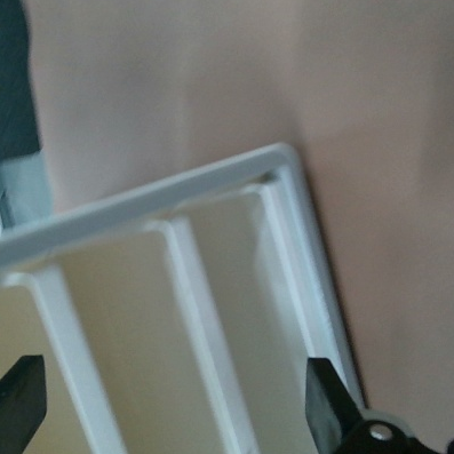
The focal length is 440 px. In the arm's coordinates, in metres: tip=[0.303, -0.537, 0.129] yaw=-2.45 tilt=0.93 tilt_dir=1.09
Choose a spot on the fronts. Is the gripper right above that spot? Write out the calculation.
Fronts: at (121, 335)
Where the gripper would land: (377, 260)
Error right in the picture ≈ -0.063 m
Error up in the picture ≈ -0.022 m
Picture right, in the arm's axes = (cos(yaw), sin(yaw)) = (cos(-2.45), sin(-2.45)) = (-0.770, -0.638)
Picture up, in the arm's axes = (-sin(yaw), cos(yaw)) = (0.638, -0.770)
Move = error right · picture right + error up · picture up = -0.063 · (-0.770, -0.638) + (-0.022) · (0.638, -0.770) = (0.034, 0.057) m
Target = tip + move = (0.303, -0.537) + (0.034, 0.057) = (0.337, -0.480) m
Distance to move = √(0.034² + 0.057²) = 0.066 m
Lined up (within 0.02 m)? 0.066 ≥ 0.02, so no
